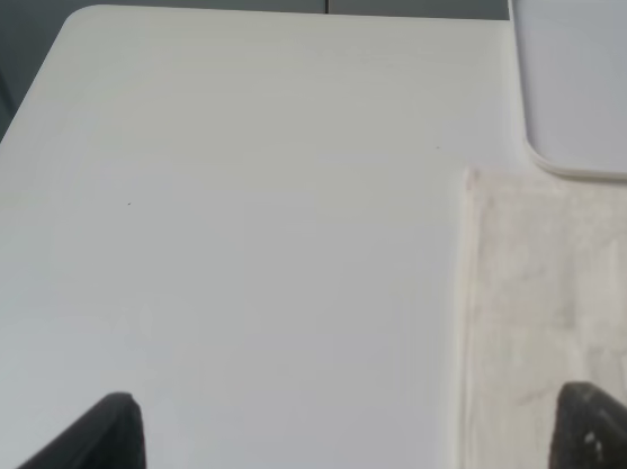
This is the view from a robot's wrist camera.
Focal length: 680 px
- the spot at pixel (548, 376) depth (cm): 41.9
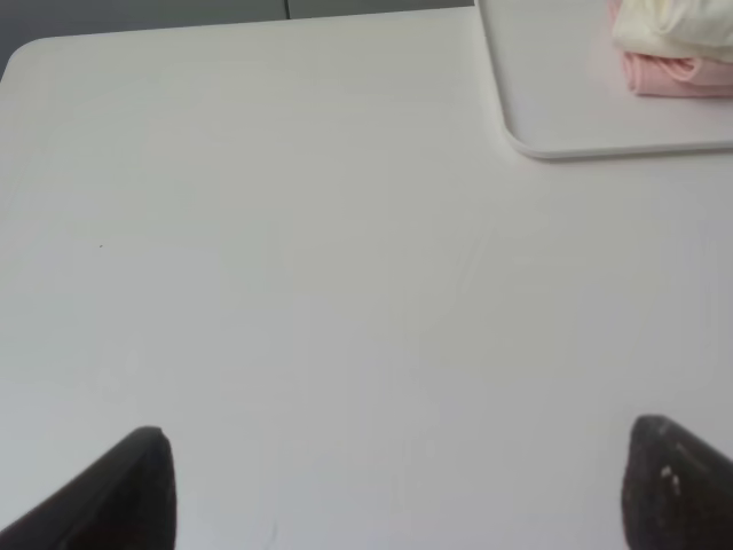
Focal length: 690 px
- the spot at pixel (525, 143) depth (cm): 54.0
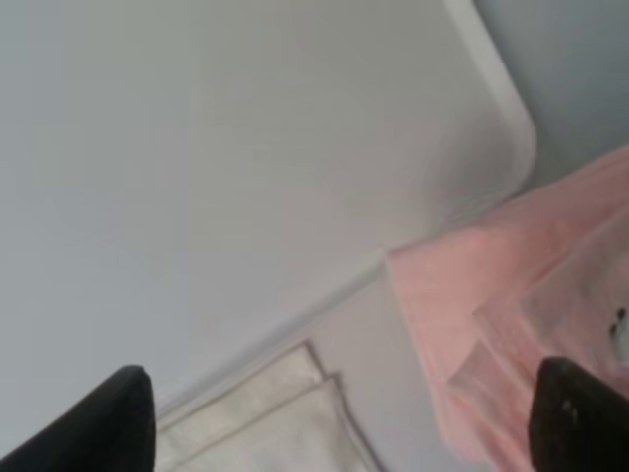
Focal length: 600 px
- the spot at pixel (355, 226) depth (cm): 33.8
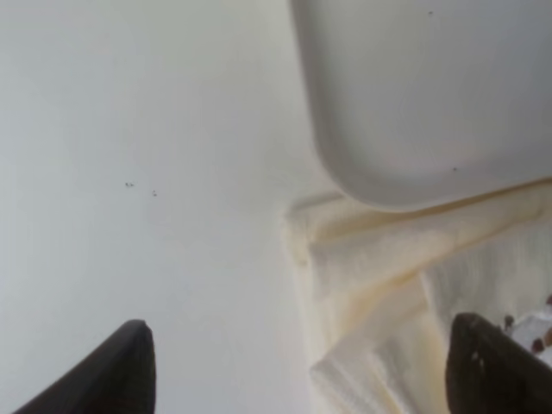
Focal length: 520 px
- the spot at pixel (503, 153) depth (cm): 19.8
